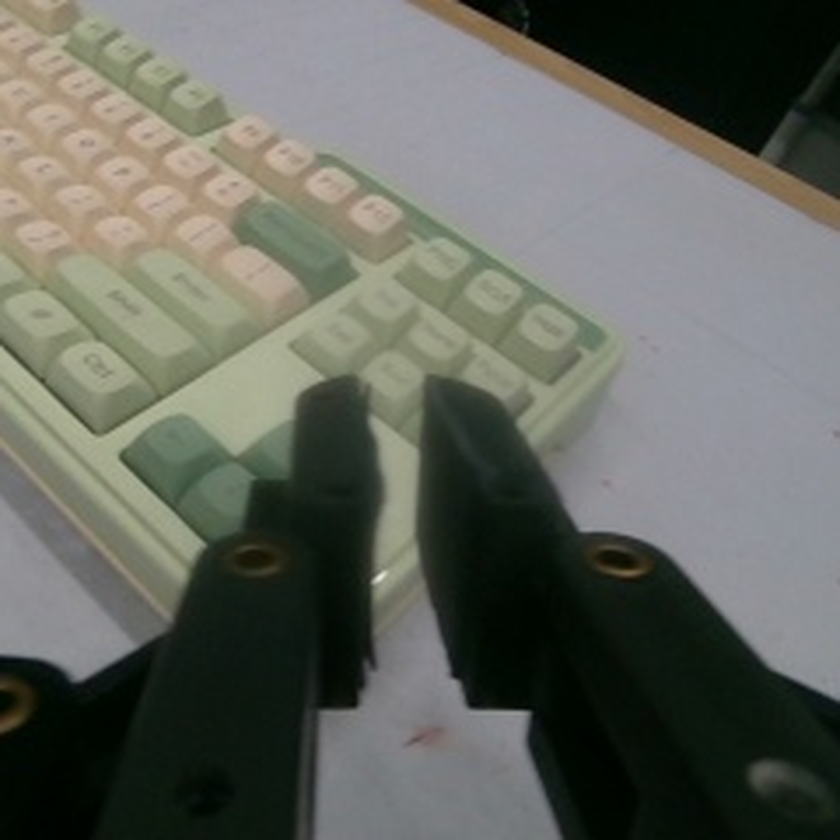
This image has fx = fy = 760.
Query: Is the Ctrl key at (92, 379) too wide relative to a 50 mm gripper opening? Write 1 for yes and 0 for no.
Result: 0
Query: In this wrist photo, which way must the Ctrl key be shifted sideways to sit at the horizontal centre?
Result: Right
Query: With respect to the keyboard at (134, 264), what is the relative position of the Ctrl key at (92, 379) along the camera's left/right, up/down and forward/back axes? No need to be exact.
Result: Left: 2 mm / down: 34 mm / back: 30 mm
